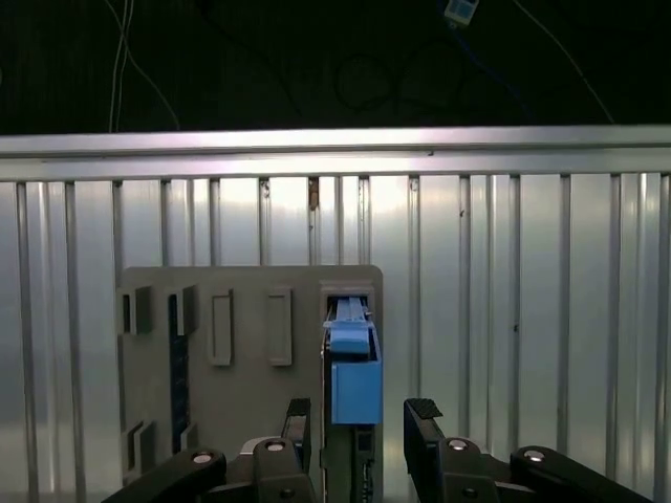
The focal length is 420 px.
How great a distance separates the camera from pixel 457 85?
114.0 cm

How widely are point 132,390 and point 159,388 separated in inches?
0.91

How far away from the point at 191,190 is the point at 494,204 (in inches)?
9.61

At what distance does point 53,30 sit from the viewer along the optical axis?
1.171 meters

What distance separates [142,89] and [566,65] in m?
1.185

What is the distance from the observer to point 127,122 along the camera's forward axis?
1169 mm

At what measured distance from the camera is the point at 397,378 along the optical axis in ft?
1.106

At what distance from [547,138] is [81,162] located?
0.375m

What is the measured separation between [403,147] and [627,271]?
20.7cm

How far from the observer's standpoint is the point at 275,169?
333 mm

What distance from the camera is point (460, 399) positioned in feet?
1.107

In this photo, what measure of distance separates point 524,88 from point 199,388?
117.1cm

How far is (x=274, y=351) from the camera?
32.0cm

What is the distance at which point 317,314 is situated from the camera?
326 millimetres

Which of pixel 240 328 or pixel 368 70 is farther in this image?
pixel 368 70

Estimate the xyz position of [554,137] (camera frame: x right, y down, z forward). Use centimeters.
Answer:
(17.4, -9.3, 32.5)

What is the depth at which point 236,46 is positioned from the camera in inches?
45.42

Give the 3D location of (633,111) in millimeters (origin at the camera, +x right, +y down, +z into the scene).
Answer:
(830, -399, 1135)

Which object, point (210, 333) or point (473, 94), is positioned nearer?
point (210, 333)

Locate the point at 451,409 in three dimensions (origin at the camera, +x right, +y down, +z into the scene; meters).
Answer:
(0.096, 0.125, 0.338)

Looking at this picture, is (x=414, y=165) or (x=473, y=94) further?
(x=473, y=94)
